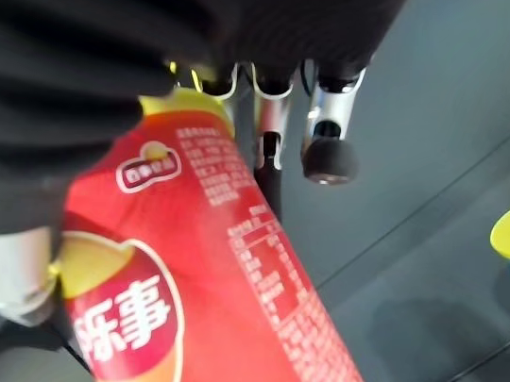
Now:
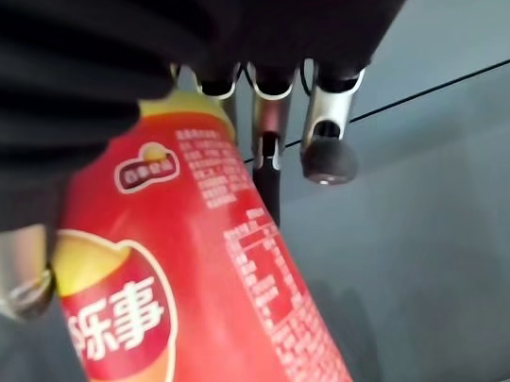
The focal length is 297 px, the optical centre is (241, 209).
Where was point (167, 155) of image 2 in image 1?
moved
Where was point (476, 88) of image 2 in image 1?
[435, 202]
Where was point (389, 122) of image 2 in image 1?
[392, 235]
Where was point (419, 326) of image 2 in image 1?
[453, 340]
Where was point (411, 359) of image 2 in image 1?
[455, 359]
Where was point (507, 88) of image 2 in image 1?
[454, 196]
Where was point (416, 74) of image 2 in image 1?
[396, 204]
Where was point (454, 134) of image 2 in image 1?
[432, 231]
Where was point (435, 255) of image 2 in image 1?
[447, 300]
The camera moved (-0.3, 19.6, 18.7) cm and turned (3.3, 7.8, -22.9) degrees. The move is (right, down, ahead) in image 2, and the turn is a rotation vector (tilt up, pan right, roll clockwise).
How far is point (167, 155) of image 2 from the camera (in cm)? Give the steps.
Match in image 1: it moved, so can't triangulate
Estimated depth: about 8.0 cm
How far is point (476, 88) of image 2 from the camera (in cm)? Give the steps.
Match in image 1: (435, 202)
Lens distortion: small
With the camera's turn undone = (435, 202) rotated by (-3.3, -7.8, 22.9) degrees = (369, 282)
Disparity in y = 282 - 88 = 194 px
Pixels from centre = 282 - 209 = 73 px
Depth = (focal length * move down - pixels from centre * move ahead) / disparity = (297 * 19.6 - 73 * 18.7) / 194 = (5821.2 - 1365.1) / 194 = 4456.1 / 194 = 23.0 cm
